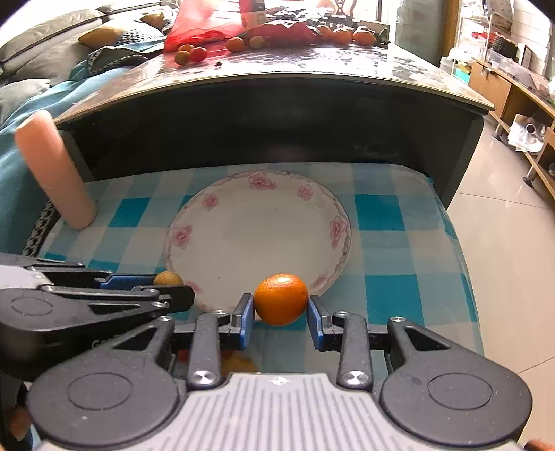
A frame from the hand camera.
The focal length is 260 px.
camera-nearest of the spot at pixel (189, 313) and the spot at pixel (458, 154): the spot at pixel (189, 313)
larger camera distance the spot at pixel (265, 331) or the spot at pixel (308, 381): the spot at pixel (265, 331)
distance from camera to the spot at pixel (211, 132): 309 mm
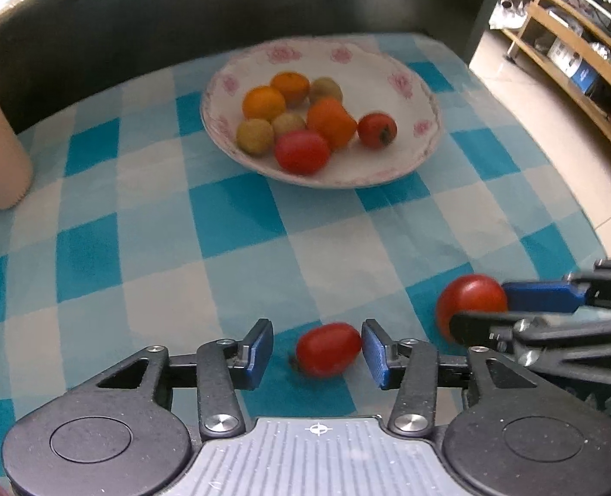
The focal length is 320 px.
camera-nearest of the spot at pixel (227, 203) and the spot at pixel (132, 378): the spot at pixel (132, 378)
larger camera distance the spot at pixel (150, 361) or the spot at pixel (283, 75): the spot at pixel (283, 75)
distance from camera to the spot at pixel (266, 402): 158 mm
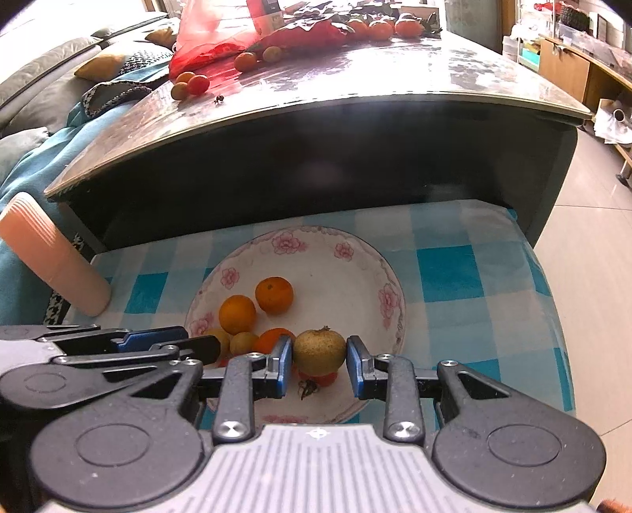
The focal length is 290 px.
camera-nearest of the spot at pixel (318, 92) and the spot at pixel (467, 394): the spot at pixel (467, 394)
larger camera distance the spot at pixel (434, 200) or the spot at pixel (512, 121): the spot at pixel (434, 200)
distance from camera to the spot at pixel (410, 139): 226 mm
